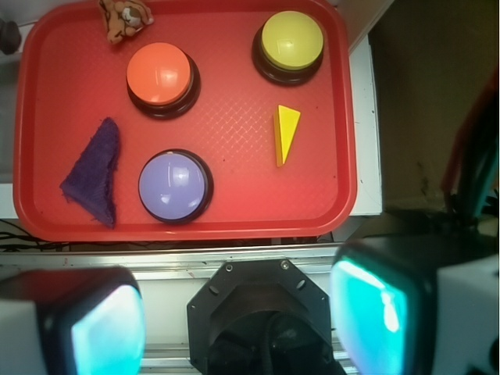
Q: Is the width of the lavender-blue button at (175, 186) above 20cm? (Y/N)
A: N
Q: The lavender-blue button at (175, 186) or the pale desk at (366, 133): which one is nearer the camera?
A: The lavender-blue button
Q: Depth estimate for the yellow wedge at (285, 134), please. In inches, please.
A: Approx. 11.0in
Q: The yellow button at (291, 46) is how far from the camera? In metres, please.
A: Approx. 0.286m
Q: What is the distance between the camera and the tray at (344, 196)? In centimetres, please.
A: Approx. 30.2cm
